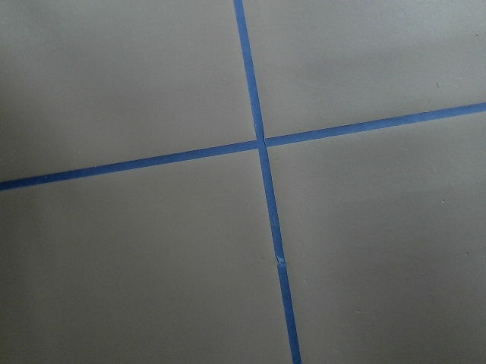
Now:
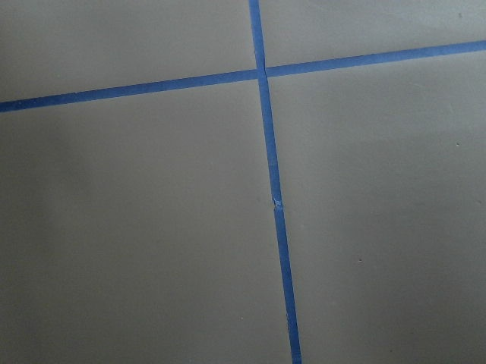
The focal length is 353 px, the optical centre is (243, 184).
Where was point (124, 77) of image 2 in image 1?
[138, 152]
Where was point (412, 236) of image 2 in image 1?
[406, 287]
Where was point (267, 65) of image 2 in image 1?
[266, 136]
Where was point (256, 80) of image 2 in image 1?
[256, 150]
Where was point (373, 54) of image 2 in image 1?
[360, 123]
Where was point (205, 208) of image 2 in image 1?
[214, 267]
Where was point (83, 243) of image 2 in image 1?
[103, 303]
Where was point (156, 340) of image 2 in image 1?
out of view
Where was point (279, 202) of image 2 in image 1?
[282, 259]
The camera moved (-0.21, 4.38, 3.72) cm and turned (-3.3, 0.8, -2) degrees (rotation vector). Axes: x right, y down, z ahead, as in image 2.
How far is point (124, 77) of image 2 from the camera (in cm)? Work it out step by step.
In image 1: (138, 152)
Lens distortion: small
Without the rotation = (138, 152) rotated by (3.3, -0.8, 2) degrees = (133, 127)
Parallax in y = 127 - 77 = 50 px
Pixels from centre = 127 - 184 = -57 px
Depth = (focal length × move down - pixels from centre × move ahead) / parallax = (353 × 4.38 - (-57) × 3.72) / 50 = (1546.14 - (-212.04)) / 50 = 1758.18 / 50 = 35.2 cm
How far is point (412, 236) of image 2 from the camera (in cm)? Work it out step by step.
In image 1: (406, 287)
Lens distortion: small
Without the rotation = (406, 287) rotated by (3.3, -0.8, 2) degrees = (394, 270)
Parallax in y = 270 - 236 = 34 px
Pixels from centre = 270 - 184 = 86 px
Depth = (focal length × move down - pixels from centre × move ahead) / parallax = (353 × 4.38 - 86 × 3.72) / 34 = (1546.14 - 319.92) / 34 = 1226.22 / 34 = 36.1 cm
